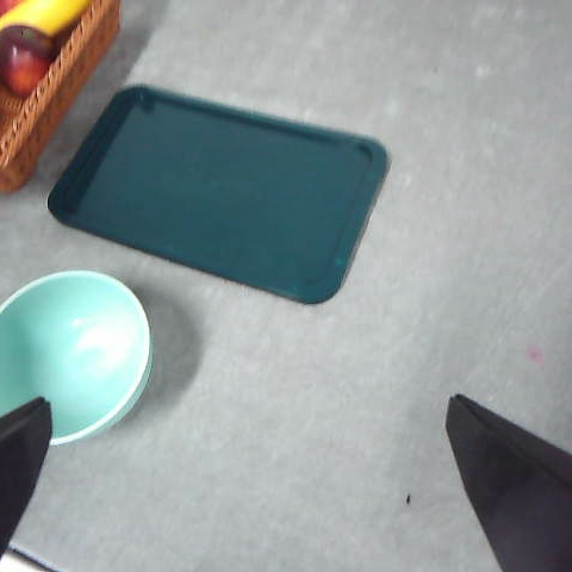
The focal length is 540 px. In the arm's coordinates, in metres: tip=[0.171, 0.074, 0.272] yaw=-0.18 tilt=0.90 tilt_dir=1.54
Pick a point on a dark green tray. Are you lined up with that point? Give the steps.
Dark green tray: at (252, 199)
Going straight down, the gripper lands at: (317, 528)
Offset right in the picture: about -0.041 m
Offset up in the picture: about 0.253 m
Picture right, in the arm's axes = (cos(yaw), sin(yaw)) = (cos(-0.18), sin(-0.18)) = (0.984, -0.179)
Picture up, in the arm's axes = (-sin(yaw), cos(yaw)) = (0.179, 0.984)
Move = offset right * picture right + offset up * picture up = -0.041 * (0.984, -0.179) + 0.253 * (0.179, 0.984) = (0.005, 0.256) m
Target = tip + move = (0.171, 0.074) + (0.005, 0.256) = (0.176, 0.330) m
Length of the move = sqrt(0.005^2 + 0.256^2) = 0.256 m
Lined up (within 0.02 m)? 0.256 >= 0.02, so no
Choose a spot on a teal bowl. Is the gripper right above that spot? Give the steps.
Teal bowl: at (66, 342)
Going straight down, the gripper lands at: (317, 528)
Offset right in the picture: about -0.184 m
Offset up in the picture: about 0.128 m
Picture right, in the arm's axes = (cos(yaw), sin(yaw)) = (cos(-0.18), sin(-0.18)) = (0.984, -0.179)
Picture up, in the arm's axes = (-sin(yaw), cos(yaw)) = (0.179, 0.984)
Move = offset right * picture right + offset up * picture up = -0.184 * (0.984, -0.179) + 0.128 * (0.179, 0.984) = (-0.158, 0.159) m
Target = tip + move = (0.171, 0.074) + (-0.158, 0.159) = (0.013, 0.233) m
Length of the move = sqrt((-0.158)^2 + 0.159^2) = 0.224 m
Lined up (within 0.02 m)? 0.224 >= 0.02, so no
